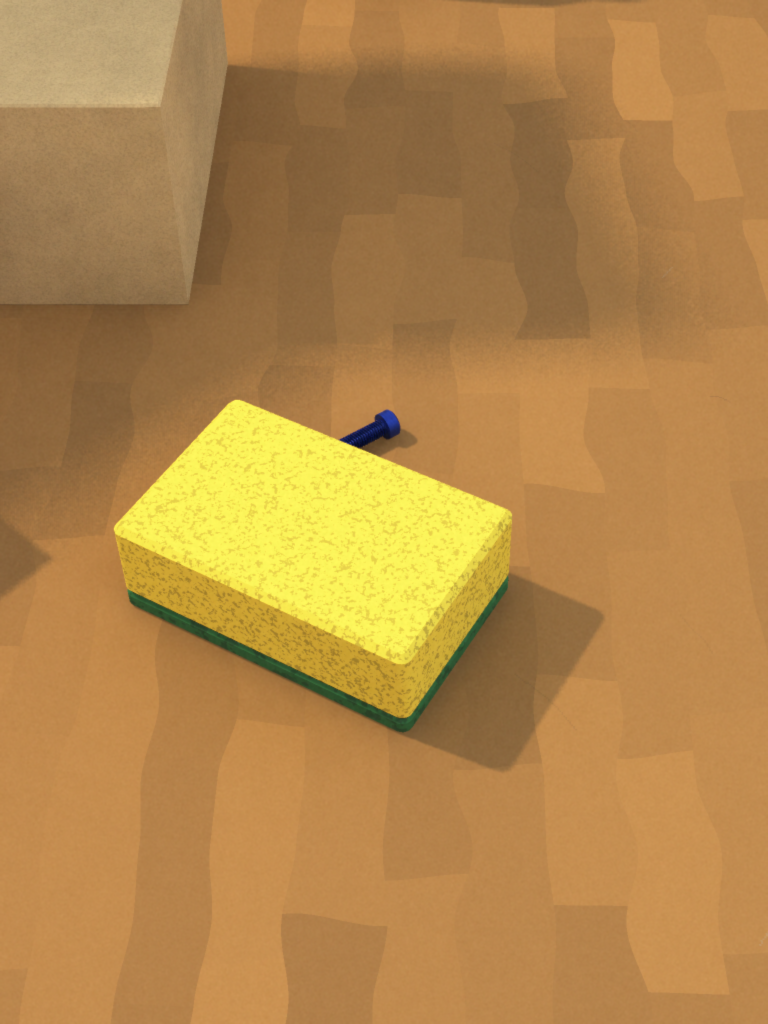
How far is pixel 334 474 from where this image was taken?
47.0 cm

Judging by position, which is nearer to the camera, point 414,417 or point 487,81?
point 414,417

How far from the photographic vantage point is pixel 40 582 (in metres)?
0.490

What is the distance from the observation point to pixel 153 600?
474 millimetres

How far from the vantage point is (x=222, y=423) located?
1.594 feet

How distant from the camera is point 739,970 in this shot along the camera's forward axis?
400 millimetres

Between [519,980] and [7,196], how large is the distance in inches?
12.37

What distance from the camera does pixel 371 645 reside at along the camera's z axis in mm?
428

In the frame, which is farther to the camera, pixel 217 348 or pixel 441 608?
pixel 217 348

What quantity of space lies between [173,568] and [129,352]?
0.435ft

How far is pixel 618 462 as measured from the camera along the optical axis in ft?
1.707

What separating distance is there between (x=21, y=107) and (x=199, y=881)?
25.9 cm

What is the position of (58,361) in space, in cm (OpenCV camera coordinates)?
(-11.5, -5.3, 55.9)

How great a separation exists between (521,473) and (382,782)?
0.126 m

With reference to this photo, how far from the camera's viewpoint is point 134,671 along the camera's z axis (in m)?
0.467

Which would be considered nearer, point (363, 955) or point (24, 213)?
point (363, 955)

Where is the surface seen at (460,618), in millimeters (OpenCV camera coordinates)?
(22, 30, 452)
